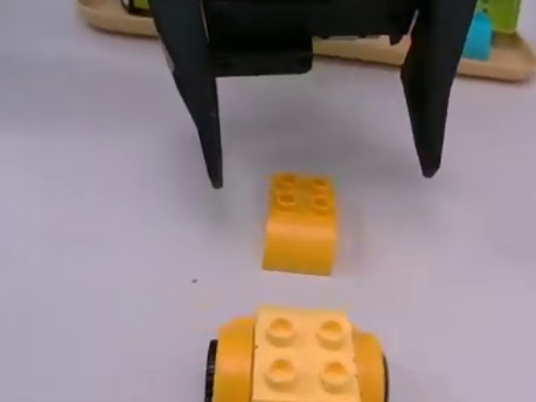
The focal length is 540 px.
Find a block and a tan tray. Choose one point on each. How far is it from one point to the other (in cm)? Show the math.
Block: at (301, 218), depth ≈ 24.3 cm
Tan tray: at (514, 60), depth ≈ 46.2 cm
Offset in the image plane ≈ 23.8 cm
Depth offset = 46.2 − 24.3 = 21.9 cm
Distance = √(offset in the image plane² + depth offset²) = √(23.8² + 21.9²) = 32.3 cm
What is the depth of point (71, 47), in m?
0.374
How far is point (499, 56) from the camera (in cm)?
46.6
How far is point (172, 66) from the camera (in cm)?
22.2
